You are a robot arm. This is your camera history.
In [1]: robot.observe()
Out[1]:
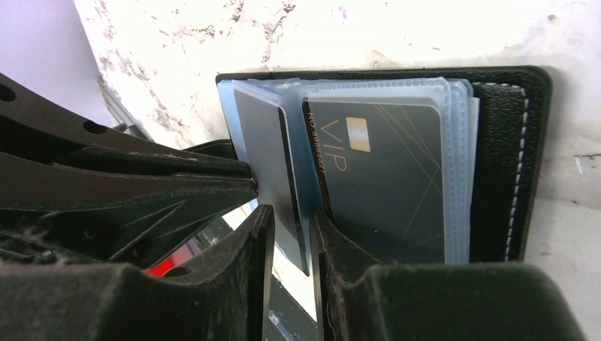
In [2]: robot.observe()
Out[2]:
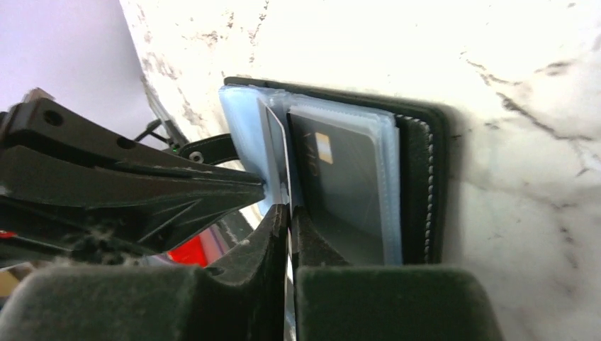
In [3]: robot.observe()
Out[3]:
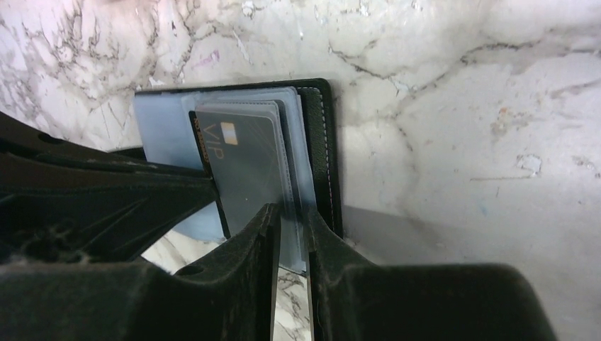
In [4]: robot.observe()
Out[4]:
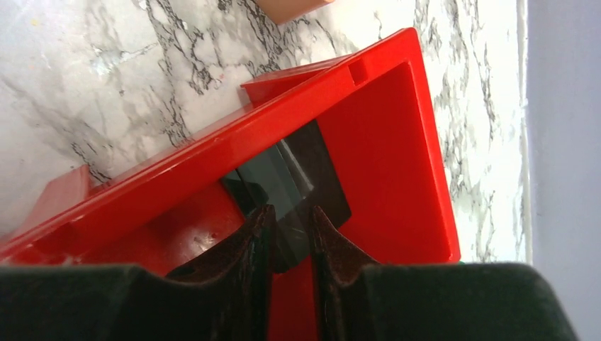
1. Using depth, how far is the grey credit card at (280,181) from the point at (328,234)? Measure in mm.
Looks like 68 mm.
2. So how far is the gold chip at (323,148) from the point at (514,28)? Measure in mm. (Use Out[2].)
71 mm
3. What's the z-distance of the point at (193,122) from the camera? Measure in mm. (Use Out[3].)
Around 170 mm.
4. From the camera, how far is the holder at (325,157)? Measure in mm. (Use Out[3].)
Roughly 132 mm.
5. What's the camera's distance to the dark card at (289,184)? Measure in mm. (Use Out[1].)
Estimated at 136 mm.
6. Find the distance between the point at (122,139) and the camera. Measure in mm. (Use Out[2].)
About 167 mm.
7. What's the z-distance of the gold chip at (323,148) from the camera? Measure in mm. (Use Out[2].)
Maybe 119 mm.
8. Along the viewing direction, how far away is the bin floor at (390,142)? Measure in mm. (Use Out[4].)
Close to 135 mm.
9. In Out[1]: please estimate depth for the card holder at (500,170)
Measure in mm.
74 mm or so.
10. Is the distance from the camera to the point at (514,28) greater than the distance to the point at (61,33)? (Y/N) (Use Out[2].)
N
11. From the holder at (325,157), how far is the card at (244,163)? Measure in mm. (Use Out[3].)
Roughly 46 mm in a straight line.
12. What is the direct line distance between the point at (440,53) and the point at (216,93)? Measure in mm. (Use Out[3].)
Roughly 107 mm.
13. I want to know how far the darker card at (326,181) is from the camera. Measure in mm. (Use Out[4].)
Looks like 179 mm.
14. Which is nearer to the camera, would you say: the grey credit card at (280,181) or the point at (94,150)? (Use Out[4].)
Closer: the point at (94,150)
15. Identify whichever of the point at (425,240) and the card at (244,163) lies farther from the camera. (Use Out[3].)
The more distant is the card at (244,163).
